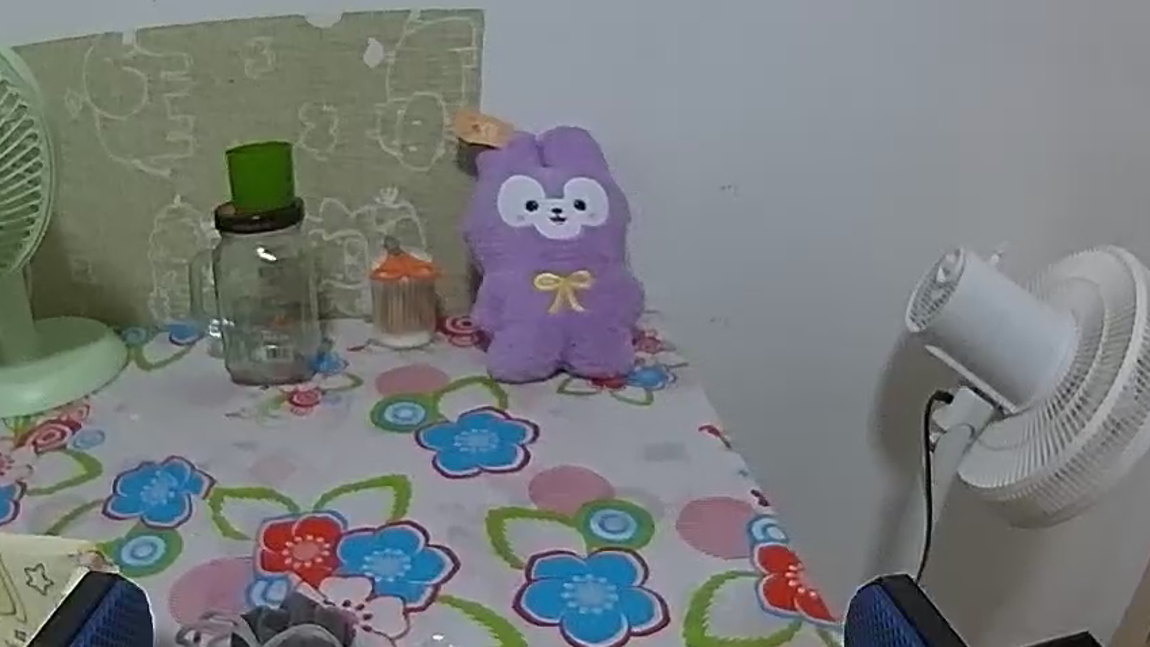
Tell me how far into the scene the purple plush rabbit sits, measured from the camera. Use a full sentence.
From the look of it, the purple plush rabbit is 25.3 inches from the camera.
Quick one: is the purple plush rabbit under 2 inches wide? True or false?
False
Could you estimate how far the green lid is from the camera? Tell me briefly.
The scene depth at the green lid is 23.6 inches.
